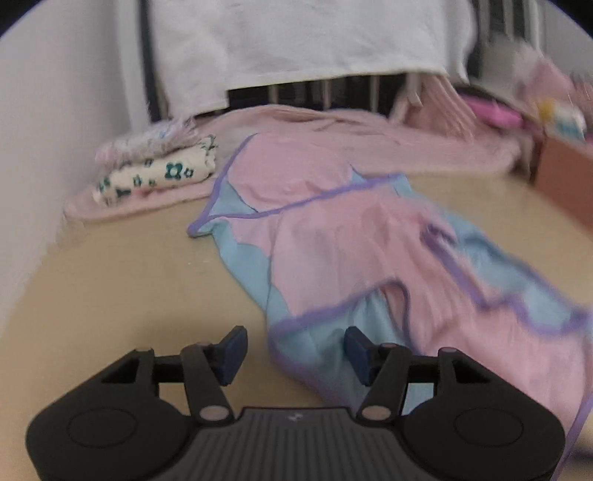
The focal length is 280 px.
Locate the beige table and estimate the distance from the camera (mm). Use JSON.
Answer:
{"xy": [129, 282], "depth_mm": 225}

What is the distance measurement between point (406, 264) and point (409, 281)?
0.73 inches

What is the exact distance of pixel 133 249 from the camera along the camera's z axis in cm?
26.6

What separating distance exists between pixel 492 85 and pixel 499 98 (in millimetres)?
93

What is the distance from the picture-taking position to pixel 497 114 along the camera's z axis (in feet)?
1.374

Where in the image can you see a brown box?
(563,178)

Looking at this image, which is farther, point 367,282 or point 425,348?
point 367,282

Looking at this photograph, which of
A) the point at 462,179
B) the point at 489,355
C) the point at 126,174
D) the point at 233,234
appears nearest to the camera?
the point at 489,355

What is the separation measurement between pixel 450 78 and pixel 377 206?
563 mm

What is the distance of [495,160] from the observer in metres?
0.424

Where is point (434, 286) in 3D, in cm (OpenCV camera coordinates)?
(9.9, 1.2, 18.2)

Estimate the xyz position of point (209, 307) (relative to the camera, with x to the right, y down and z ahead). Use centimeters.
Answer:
(-6.7, 2.9, 20.1)

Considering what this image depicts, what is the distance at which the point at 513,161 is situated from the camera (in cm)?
42.3

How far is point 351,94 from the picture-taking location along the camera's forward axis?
0.600 m

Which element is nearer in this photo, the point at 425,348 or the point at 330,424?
the point at 330,424

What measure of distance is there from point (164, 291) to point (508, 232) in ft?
1.253

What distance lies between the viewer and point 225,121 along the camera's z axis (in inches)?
19.46

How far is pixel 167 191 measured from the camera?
337mm

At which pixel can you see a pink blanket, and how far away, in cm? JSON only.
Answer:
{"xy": [370, 137], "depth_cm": 50.6}

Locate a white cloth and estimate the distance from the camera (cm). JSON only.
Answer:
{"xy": [297, 44], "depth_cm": 44.2}

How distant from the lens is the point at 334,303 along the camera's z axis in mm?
187
